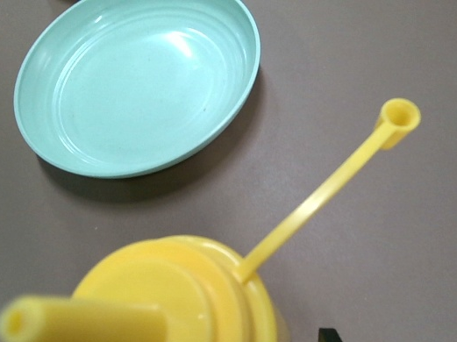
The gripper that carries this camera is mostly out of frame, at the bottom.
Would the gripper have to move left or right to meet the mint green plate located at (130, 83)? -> Left.
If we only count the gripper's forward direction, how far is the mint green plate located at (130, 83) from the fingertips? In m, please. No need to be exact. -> Close to 0.14 m.
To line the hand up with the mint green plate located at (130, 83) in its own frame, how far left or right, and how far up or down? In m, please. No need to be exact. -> It's 0.08 m to the left and 0.15 m up in the gripper's frame.
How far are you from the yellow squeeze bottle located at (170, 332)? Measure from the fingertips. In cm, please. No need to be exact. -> I'd put it at 10 cm.
